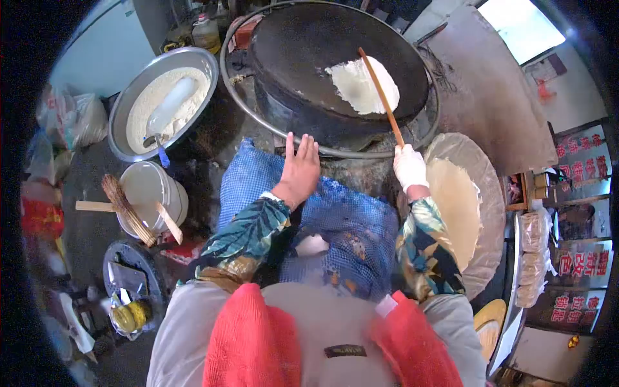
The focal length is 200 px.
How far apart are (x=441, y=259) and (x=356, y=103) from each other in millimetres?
417

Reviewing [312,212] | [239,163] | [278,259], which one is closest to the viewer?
[278,259]

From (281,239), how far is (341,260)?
0.135 metres

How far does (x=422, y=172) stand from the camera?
0.415 m

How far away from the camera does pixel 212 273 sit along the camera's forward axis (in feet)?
0.763

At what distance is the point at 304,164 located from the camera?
40.2cm

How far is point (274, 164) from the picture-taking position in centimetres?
50.5

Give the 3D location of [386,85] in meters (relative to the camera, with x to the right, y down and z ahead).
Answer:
(0.177, -0.338, 0.463)

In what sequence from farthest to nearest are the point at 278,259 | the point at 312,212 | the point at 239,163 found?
1. the point at 312,212
2. the point at 239,163
3. the point at 278,259

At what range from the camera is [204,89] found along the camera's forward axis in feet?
2.000

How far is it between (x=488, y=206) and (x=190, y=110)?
1468 millimetres

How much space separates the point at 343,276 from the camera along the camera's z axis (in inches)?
14.47

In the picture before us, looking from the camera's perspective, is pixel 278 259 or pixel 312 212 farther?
pixel 312 212

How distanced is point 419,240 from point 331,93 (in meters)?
0.403

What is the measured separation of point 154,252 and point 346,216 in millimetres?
572

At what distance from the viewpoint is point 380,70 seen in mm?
468

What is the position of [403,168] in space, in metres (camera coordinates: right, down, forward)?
(0.182, -0.085, 0.420)

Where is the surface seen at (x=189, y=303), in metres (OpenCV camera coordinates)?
(-0.148, 0.108, 0.163)

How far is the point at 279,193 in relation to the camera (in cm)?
35.7

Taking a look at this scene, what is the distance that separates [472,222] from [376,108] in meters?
0.802

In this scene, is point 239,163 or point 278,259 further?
point 239,163

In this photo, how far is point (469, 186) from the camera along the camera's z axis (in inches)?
31.72
